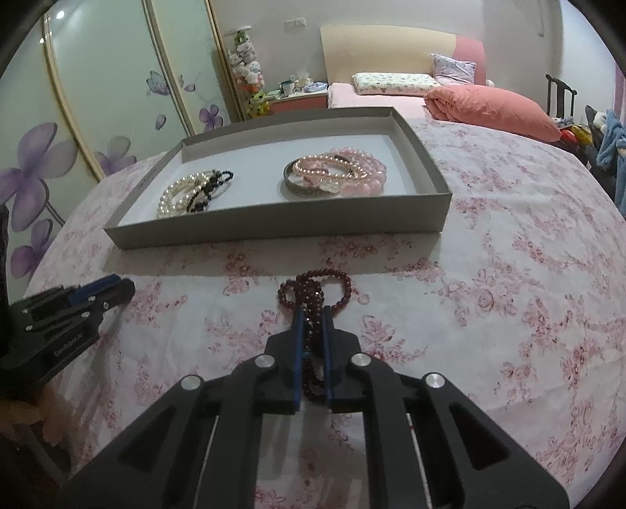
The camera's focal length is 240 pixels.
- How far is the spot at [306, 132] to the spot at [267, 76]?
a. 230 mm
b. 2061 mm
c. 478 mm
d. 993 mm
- b.
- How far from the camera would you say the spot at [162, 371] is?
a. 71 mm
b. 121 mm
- b.
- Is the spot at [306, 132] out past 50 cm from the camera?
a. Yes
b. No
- b.
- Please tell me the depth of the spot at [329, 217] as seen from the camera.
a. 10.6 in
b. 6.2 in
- b.
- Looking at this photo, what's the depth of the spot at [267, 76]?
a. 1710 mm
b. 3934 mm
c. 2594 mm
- a.
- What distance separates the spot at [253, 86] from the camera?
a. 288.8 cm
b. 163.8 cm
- b.
